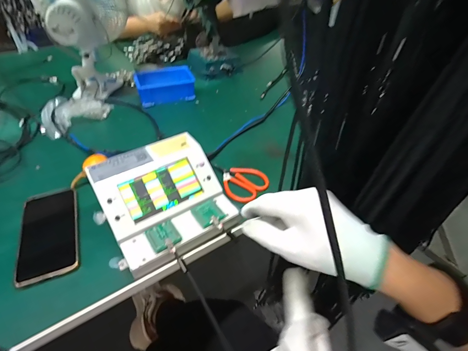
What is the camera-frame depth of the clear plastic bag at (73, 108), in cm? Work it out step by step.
Edges: (41, 132), (108, 103)
Physical span across the view ~ 17.1 cm
Span in pixels = sqrt((108 - 41)**2 + (132 - 103)**2) = 73 px
Focal length ~ 270 px
Distance from the camera = focal length * physical span / span in pixels = 270 * 17.1 / 73 = 63.2 cm
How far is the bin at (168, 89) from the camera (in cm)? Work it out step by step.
Edges: (137, 89), (195, 80)
Physical span across the view ~ 15.6 cm
Span in pixels = sqrt((195 - 137)**2 + (89 - 80)**2) = 59 px
Distance from the camera = focal length * physical span / span in pixels = 270 * 15.6 / 59 = 71.4 cm
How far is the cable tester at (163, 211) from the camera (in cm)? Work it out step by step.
Edges: (108, 224), (214, 171)
Physical span across the view ~ 18.0 cm
Span in pixels = sqrt((214 - 108)**2 + (224 - 171)**2) = 119 px
Distance from the camera = focal length * physical span / span in pixels = 270 * 18.0 / 119 = 40.8 cm
